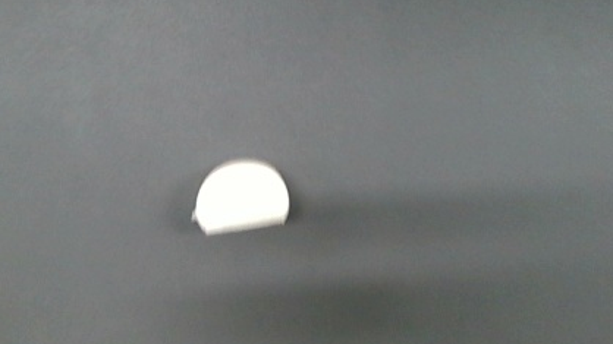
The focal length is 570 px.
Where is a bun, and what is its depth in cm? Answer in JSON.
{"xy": [242, 196], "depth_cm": 38.2}
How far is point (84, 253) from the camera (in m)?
0.411
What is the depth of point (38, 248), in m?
0.410
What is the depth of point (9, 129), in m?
0.397
